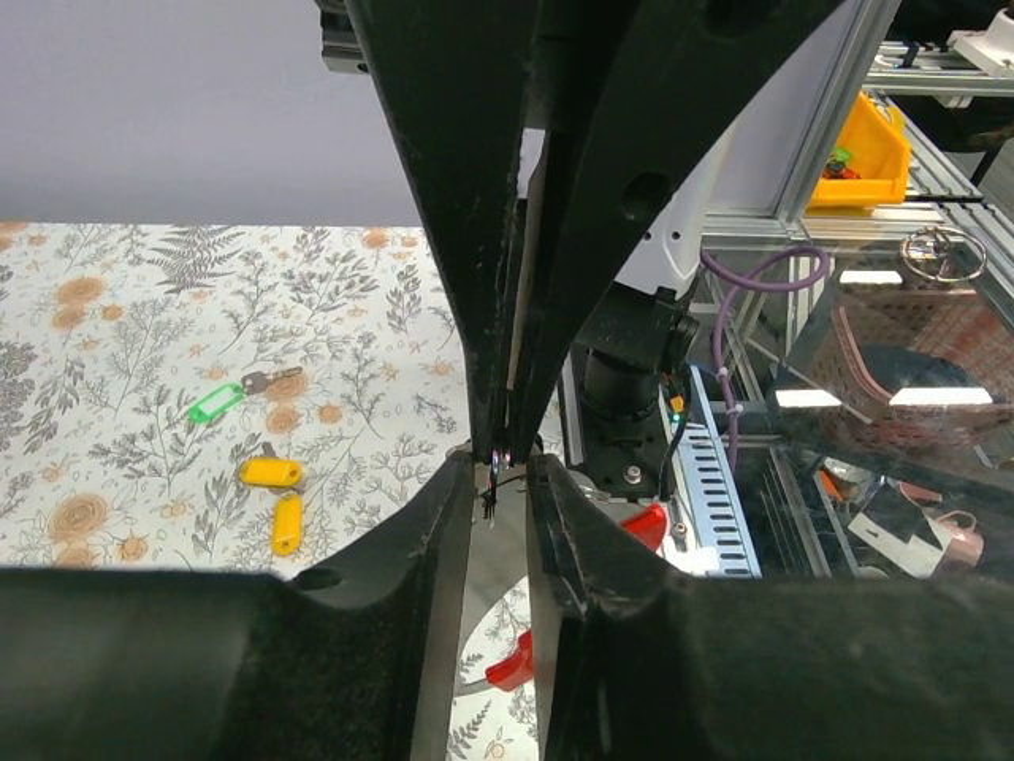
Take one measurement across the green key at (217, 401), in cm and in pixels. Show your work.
Real size ~ 5.0 cm
Edge pixels: (190, 420), (242, 386)
Size in pixels = sqrt((242 - 190)**2 + (420 - 386)**2) = 62 px
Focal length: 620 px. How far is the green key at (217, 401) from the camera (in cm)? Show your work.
Distance = focal length * real size / size in pixels = 620 * 5.0 / 62 = 50.0 cm
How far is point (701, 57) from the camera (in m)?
0.067
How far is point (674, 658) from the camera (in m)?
0.033
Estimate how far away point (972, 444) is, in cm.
53.3
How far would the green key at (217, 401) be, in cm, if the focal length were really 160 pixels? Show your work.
Distance = focal length * real size / size in pixels = 160 * 5.0 / 62 = 12.9 cm
